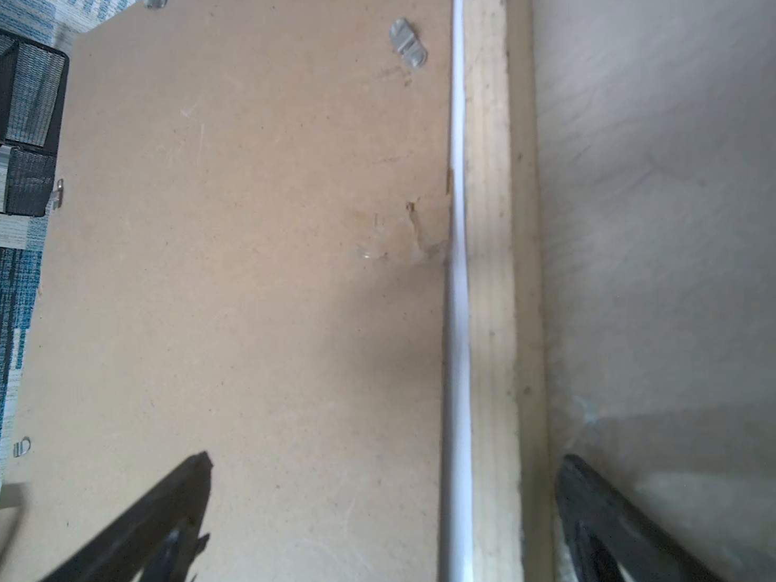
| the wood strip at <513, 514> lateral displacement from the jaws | 33 millimeters to the right |
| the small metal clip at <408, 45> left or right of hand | right |
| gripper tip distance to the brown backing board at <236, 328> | 98 millimeters |
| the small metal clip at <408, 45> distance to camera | 134 millimeters |
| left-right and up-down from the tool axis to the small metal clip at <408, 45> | 11 millimeters to the right and 101 millimeters up |
